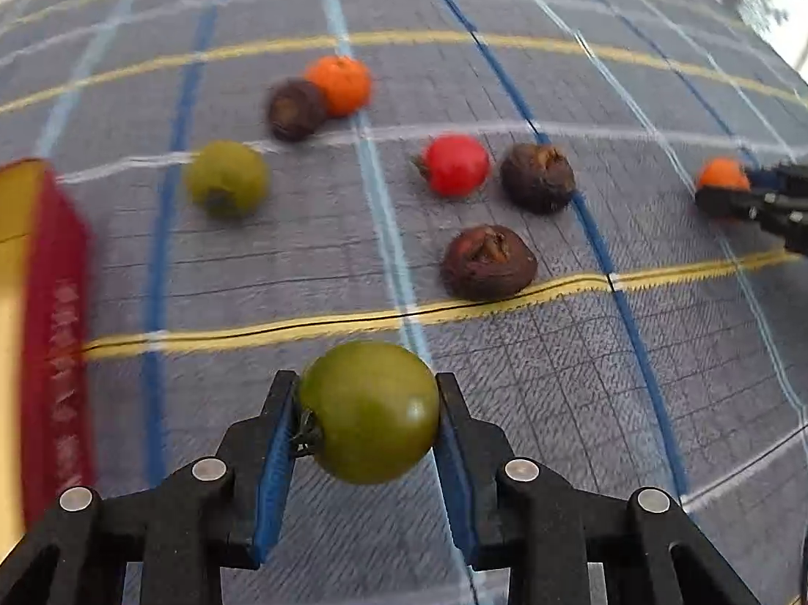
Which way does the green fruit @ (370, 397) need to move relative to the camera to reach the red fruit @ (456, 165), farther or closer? farther
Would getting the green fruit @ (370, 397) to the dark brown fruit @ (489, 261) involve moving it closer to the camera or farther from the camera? farther
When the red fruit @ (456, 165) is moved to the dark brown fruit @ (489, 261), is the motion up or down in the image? down
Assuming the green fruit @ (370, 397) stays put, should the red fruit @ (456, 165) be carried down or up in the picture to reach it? down
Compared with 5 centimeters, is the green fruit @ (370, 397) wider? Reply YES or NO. NO
